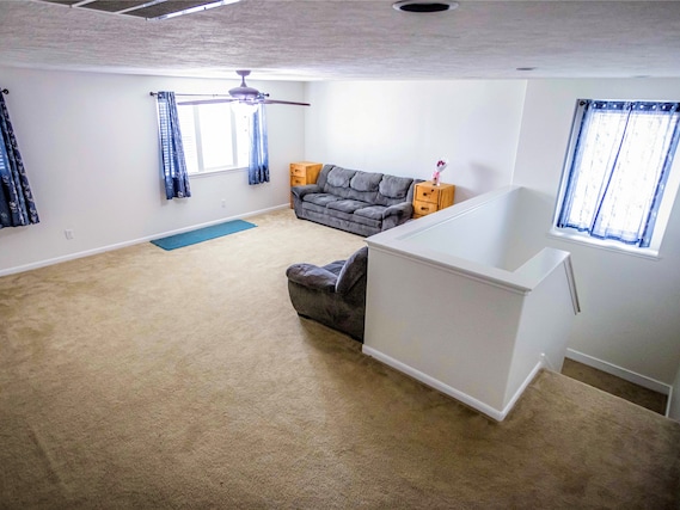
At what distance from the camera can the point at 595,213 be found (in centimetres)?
458

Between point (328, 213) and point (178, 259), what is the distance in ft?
8.19

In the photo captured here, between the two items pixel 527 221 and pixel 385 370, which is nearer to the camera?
pixel 385 370

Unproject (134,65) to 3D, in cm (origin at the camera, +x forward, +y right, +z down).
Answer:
(284, -151, -139)

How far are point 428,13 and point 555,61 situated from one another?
1474mm

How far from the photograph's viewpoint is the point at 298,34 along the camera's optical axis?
1201 millimetres

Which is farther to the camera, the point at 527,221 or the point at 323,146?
the point at 323,146

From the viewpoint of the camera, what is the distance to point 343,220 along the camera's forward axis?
249 inches

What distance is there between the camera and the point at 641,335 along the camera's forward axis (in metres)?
4.42

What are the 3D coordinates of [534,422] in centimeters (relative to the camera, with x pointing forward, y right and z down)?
(260, 129, 111)

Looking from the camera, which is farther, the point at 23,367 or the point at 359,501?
the point at 23,367

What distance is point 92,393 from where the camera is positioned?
2.76 meters

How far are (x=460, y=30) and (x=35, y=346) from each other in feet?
12.8

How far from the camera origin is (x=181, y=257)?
5189 mm

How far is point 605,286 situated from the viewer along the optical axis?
4552 mm

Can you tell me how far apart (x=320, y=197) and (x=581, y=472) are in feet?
17.5

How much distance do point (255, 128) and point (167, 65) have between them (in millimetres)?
4029

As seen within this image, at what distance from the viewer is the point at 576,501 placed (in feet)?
6.86

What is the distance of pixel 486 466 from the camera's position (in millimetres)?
2278

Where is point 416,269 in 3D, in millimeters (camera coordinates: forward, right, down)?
(2723, 531, 100)

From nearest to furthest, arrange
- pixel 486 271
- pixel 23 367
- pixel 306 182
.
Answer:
pixel 486 271 → pixel 23 367 → pixel 306 182

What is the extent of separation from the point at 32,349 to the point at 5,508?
1582mm

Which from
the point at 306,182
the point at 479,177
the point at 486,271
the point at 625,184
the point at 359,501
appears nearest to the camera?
the point at 359,501
